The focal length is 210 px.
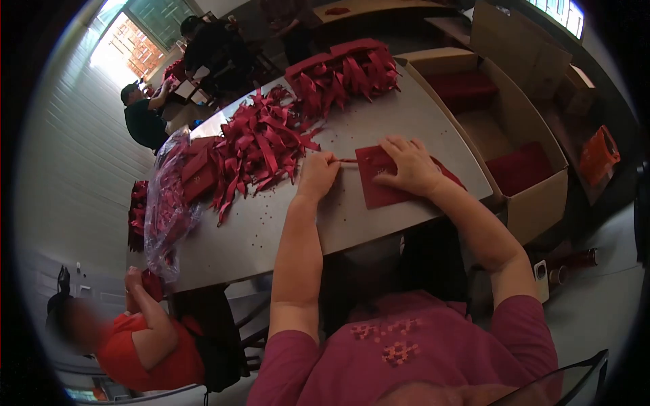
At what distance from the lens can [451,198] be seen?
12.77 inches

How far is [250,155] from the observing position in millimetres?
507

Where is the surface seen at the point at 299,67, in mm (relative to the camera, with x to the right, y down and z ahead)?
(-96, -415, 471)

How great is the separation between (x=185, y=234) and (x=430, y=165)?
0.667m

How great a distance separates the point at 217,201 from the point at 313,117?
0.362m

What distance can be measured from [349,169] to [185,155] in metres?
0.609

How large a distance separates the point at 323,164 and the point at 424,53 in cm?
76.0

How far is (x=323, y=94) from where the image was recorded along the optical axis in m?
0.511

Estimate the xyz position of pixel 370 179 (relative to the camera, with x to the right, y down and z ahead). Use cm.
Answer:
(7.6, -7.2, 41.5)

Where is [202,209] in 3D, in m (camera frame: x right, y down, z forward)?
(-0.389, -0.017, 0.533)

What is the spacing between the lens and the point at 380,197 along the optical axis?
0.416m

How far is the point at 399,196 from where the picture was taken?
0.412m

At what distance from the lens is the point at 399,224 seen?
0.423 metres

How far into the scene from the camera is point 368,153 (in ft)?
1.409

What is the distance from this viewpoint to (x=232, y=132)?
20.30 inches

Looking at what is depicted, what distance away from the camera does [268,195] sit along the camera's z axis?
0.495 metres
